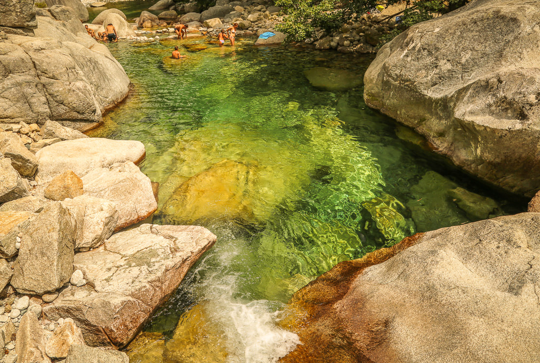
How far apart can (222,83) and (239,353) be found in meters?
12.1

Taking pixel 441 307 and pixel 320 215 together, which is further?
pixel 320 215

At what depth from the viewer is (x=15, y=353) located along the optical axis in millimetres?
3657

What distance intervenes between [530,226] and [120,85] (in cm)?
1287

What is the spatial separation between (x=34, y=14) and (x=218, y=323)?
10.7 meters

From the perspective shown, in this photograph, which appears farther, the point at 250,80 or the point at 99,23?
the point at 99,23

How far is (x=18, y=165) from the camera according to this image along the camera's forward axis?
6375 mm

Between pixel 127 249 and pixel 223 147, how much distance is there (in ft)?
14.8

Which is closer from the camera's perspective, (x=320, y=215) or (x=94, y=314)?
(x=94, y=314)

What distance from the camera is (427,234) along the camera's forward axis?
16.8 ft

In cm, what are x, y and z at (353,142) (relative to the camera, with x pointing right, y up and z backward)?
(248, 115, -916)

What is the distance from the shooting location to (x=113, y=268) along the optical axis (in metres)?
4.77

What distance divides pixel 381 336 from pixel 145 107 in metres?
10.9

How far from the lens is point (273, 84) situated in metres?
13.7

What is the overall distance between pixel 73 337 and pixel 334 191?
5.39 metres

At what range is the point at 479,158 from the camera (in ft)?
22.8

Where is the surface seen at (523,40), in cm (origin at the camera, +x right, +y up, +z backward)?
(566, 315, -678)

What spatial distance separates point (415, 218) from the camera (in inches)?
250

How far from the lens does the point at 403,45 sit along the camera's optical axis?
30.3 feet

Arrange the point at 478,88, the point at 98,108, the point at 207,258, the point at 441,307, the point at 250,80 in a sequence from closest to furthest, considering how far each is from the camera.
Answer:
1. the point at 441,307
2. the point at 207,258
3. the point at 478,88
4. the point at 98,108
5. the point at 250,80

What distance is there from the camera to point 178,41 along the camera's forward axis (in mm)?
21130

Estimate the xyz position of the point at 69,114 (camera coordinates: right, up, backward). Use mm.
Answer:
(-5895, 1971, -9196)

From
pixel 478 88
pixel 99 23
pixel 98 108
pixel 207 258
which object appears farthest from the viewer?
pixel 99 23
